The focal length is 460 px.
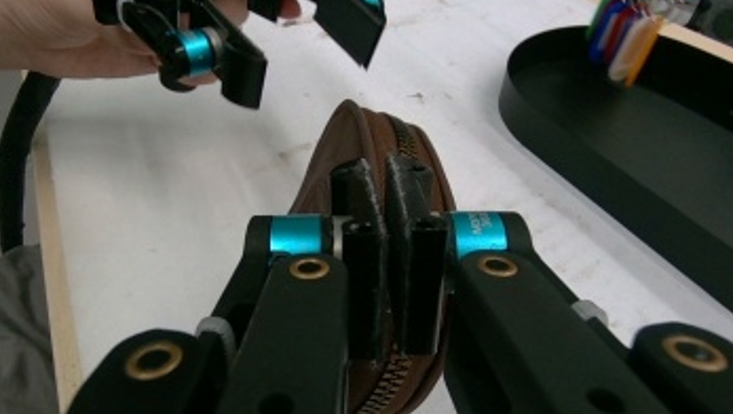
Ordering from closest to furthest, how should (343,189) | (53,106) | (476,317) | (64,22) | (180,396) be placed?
(180,396) < (476,317) < (343,189) < (64,22) < (53,106)

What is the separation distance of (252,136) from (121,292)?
138 mm

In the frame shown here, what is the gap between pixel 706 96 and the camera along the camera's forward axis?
347 mm

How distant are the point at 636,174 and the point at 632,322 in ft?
0.373

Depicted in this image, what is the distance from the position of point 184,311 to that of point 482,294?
0.189 metres

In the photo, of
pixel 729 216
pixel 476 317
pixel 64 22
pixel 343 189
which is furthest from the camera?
pixel 729 216

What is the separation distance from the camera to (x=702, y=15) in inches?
54.54

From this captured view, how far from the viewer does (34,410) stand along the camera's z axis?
0.905ft

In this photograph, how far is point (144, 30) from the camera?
16.8 cm

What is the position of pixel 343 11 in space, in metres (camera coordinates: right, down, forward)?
(-0.011, -0.087, 0.206)

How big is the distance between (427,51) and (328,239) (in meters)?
0.347

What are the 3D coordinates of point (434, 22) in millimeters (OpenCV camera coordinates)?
(63, -175, 445)

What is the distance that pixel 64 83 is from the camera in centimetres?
36.3

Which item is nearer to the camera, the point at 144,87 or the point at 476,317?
the point at 476,317

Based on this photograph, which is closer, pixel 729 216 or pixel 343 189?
pixel 343 189

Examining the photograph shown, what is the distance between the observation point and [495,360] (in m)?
0.064

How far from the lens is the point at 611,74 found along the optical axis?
36.4 cm

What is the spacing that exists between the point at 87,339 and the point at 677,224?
29.5 centimetres

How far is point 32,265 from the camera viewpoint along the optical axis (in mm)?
357

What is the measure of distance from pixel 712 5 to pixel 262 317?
5.659 feet

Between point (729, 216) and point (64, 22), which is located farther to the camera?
point (729, 216)

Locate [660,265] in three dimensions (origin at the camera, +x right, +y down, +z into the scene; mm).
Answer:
(153, 31, 247)

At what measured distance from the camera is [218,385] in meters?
0.060
